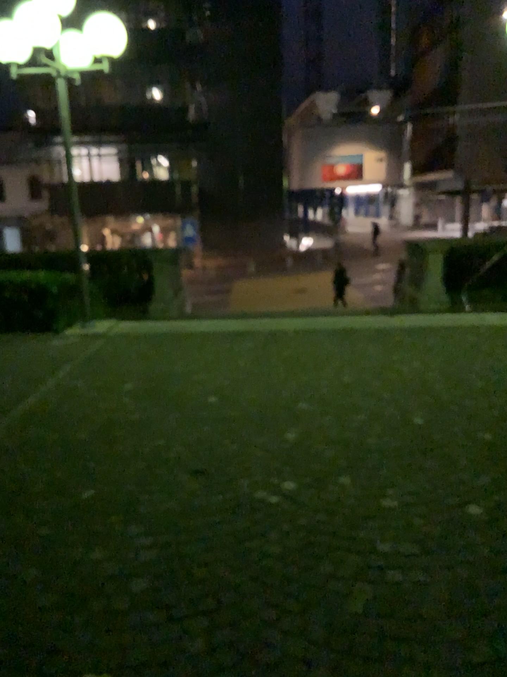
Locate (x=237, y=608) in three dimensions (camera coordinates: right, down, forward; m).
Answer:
(-0.06, 1.08, 2.23)

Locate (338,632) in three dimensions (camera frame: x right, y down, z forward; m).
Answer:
(0.31, 1.09, 2.08)

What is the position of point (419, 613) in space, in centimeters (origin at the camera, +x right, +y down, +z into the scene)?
(63, 107, 217)

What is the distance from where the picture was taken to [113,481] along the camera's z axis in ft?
10.9

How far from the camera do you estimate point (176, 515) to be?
9.57 ft

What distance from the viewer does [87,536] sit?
109 inches

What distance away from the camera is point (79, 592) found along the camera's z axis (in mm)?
2365

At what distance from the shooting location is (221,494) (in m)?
3.12

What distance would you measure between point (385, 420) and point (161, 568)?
2166 millimetres

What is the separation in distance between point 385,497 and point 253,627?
118cm

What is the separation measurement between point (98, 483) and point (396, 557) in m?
1.71

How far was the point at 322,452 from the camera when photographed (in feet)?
12.0

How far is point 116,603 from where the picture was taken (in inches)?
90.2

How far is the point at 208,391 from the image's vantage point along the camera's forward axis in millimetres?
4941

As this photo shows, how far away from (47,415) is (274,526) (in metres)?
2.37

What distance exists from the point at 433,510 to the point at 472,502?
0.24 metres

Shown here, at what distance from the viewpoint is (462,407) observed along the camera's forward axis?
434 cm
